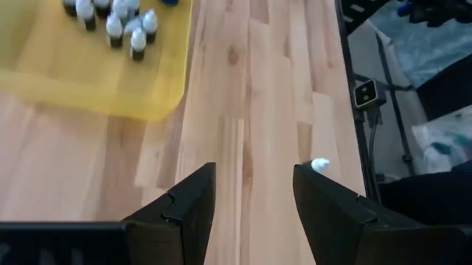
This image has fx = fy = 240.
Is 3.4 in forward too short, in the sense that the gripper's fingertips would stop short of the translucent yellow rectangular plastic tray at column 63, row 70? yes
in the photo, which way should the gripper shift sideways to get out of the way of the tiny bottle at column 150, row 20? right
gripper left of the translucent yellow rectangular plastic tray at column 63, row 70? no
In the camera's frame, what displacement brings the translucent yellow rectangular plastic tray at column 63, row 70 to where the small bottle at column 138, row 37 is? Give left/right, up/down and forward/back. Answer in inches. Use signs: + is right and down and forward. [3.3, -1.7, 0.4]
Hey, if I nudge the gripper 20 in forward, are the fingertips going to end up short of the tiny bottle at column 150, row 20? no
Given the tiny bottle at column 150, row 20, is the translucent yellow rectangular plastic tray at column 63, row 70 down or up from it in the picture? down
